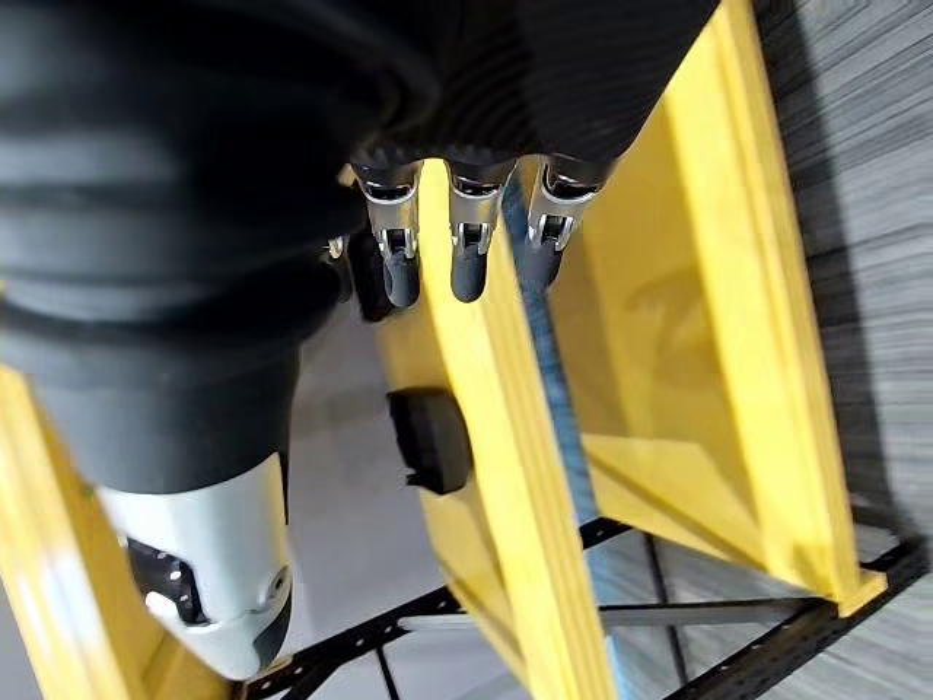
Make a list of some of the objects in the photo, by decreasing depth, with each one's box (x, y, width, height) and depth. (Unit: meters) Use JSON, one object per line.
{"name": "yellow shelf", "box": [553, 0, 332, 614], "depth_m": 0.592}
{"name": "black metal frame", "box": [242, 518, 688, 182], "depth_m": 0.510}
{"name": "black plastic object", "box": [450, 244, 38, 59], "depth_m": 0.176}
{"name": "black plastic object", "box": [383, 251, 37, 58], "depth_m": 0.171}
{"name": "black plastic object", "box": [0, 257, 338, 236], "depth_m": 0.058}

